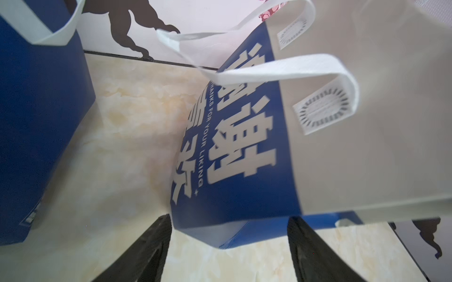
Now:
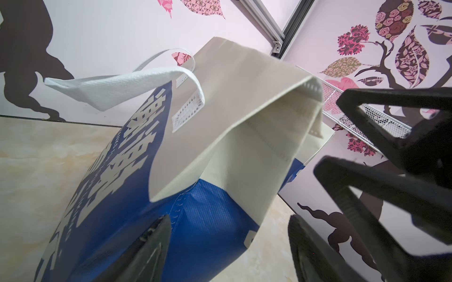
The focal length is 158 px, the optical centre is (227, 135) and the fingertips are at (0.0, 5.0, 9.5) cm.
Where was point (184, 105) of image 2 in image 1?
[312, 96]
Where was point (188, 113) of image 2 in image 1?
[324, 114]
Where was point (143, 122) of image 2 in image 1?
[240, 87]
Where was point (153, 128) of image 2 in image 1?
[264, 106]
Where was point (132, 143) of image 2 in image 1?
[238, 114]
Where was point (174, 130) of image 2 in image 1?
[306, 132]
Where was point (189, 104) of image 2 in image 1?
[321, 98]
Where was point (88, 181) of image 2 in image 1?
[197, 135]
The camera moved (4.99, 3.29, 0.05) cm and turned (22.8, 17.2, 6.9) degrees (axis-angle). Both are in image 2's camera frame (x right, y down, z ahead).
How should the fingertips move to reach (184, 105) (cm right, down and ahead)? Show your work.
Match in image 1: (312, 96)
Lens distortion: small
Without the rotation = (312, 96) rotated by (-22.8, -17.2, -6.9) degrees = (255, 155)
Parallax in x = 255 - 184 = 71 px
Pixels from centre = 255 - 227 = 28 px
Depth = (focal length × move right - pixels from centre × move ahead) / parallax = (158 × 4.99 - 28 × 0.05) / 71 = (788.42 - 1.4) / 71 = 787.02 / 71 = 11.1 cm
Right of the camera = (x - centre x) × depth / focal length = (184 - 227) × 11.1 / 158 = -3.0 cm
Down from the camera = (y - centre y) × depth / focal length = (105 - 135) × 11.1 / 158 = -2.1 cm
Offset = (right, down, depth) - fingertips = (-3.0, -2.1, 11.1) - (0.0, 5.0, 9.5) = (-3.0, -7.1, 1.6) cm
Between the fingers? no
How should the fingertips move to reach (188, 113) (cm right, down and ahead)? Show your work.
Match in image 1: (324, 114)
Lens distortion: small
Without the rotation = (324, 114) rotated by (-22.8, -17.2, -6.9) degrees = (269, 169)
Parallax in x = 269 - 188 = 81 px
Pixels from centre = 269 - 227 = 42 px
Depth = (focal length × move right - pixels from centre × move ahead) / parallax = (158 × 4.99 - 42 × 0.05) / 81 = (788.42 - 2.1) / 81 = 786.32 / 81 = 9.7 cm
Right of the camera = (x - centre x) × depth / focal length = (188 - 227) × 9.7 / 158 = -2.4 cm
Down from the camera = (y - centre y) × depth / focal length = (113 - 135) × 9.7 / 158 = -1.4 cm
Offset = (right, down, depth) - fingertips = (-2.4, -1.4, 9.7) - (0.0, 5.0, 9.5) = (-2.4, -6.4, 0.2) cm
Between the fingers? no
